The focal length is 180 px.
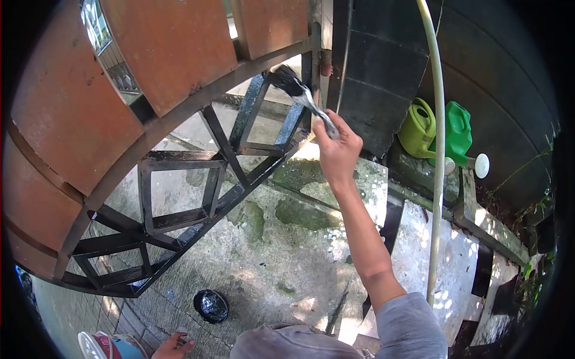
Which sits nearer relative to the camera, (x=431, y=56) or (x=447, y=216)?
(x=431, y=56)

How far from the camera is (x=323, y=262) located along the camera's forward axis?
1.789 feet

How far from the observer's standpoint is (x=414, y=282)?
20.29 inches

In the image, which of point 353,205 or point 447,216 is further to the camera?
point 447,216

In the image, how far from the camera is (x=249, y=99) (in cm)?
33.1

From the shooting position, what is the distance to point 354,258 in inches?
13.18

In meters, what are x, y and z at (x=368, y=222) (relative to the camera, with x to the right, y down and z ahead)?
(0.156, 0.082, 0.313)

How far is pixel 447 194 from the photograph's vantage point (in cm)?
57.3

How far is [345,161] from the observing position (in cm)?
28.5

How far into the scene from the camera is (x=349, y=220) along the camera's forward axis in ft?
1.038

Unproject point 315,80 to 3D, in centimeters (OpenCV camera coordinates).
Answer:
(7.9, -25.4, 42.2)

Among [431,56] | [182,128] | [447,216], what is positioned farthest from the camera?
[182,128]

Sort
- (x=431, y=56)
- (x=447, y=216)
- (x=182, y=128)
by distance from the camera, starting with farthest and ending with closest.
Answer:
(x=182, y=128) > (x=447, y=216) > (x=431, y=56)

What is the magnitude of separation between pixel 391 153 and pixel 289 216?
1.712ft

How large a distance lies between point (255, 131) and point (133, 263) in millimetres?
966

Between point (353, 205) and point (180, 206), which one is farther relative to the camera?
point (180, 206)

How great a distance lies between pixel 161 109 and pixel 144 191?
149 mm

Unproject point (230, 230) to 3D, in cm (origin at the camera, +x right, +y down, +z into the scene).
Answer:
(-19.9, 18.8, 63.5)

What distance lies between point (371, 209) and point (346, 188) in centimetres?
33.3

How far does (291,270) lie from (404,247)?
474 mm

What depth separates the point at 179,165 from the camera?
27.9 centimetres

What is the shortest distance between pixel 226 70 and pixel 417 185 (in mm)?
849

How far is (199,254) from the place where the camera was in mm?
637
